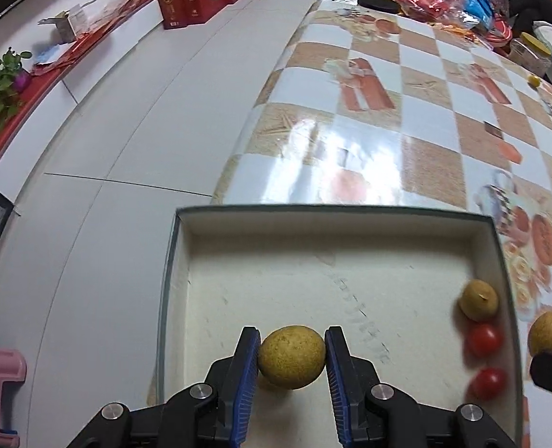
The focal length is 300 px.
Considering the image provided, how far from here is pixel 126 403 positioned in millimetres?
634

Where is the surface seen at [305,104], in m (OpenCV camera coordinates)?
(0.026, -0.112, 0.260)

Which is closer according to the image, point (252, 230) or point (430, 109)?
point (252, 230)

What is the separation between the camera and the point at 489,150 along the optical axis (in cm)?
24.2

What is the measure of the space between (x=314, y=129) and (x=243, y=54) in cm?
133.7

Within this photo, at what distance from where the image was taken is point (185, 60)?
4.344 feet

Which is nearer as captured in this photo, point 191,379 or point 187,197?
point 191,379

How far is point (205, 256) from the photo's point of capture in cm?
18.9

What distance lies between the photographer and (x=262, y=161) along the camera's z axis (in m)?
0.229

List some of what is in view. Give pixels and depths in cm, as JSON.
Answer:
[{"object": "checkered tablecloth", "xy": [429, 157], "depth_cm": 23.6}, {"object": "white shallow box", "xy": [494, 239], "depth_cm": 16.3}, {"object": "tan round longan", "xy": [292, 357], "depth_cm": 10.0}, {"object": "floor", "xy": [108, 133], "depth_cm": 109.7}]

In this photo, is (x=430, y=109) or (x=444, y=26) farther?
(x=444, y=26)

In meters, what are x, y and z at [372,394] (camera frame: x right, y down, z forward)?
(0.027, 0.048, 0.071)

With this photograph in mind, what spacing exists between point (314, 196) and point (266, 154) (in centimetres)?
5.4

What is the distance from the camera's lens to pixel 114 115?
3.779 feet

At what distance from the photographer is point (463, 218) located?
17.2 cm

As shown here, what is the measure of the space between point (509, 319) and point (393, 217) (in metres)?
0.104

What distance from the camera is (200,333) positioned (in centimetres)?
16.6

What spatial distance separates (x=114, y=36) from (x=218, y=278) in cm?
164.4
